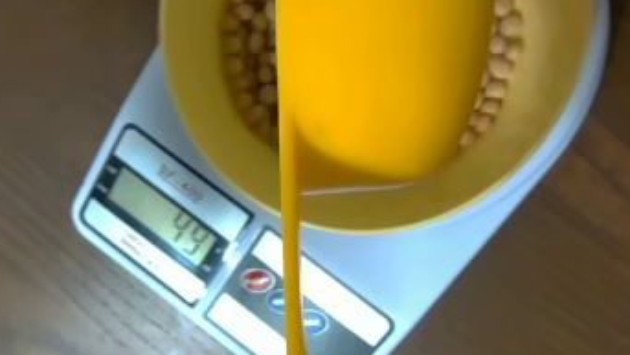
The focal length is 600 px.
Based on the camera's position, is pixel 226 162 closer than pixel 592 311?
Yes

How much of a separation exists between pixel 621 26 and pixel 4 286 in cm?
30.4

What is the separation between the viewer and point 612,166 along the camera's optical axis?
240 millimetres

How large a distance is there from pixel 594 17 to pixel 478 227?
9.4 cm

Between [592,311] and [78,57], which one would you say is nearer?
[592,311]

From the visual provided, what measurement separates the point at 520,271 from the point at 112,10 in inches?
8.31

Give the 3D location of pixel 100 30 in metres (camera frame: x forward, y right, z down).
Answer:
(0.273, -0.097, -0.066)

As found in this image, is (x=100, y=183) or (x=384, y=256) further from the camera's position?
(x=100, y=183)

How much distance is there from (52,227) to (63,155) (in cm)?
3.7

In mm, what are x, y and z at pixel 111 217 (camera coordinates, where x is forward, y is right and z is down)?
(263, -91, 18)

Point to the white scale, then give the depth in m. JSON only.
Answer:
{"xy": [340, 320], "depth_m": 0.246}

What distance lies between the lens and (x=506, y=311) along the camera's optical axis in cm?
25.3

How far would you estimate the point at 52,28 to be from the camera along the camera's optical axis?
0.908ft

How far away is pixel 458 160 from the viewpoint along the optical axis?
0.641 feet

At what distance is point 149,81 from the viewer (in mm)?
247

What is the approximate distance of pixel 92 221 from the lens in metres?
0.266

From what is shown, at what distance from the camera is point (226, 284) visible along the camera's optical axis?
0.840 feet

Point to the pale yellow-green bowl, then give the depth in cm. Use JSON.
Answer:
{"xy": [544, 125], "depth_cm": 16.4}

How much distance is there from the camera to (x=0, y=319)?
0.300 meters

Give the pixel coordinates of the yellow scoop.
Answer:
(386, 34)
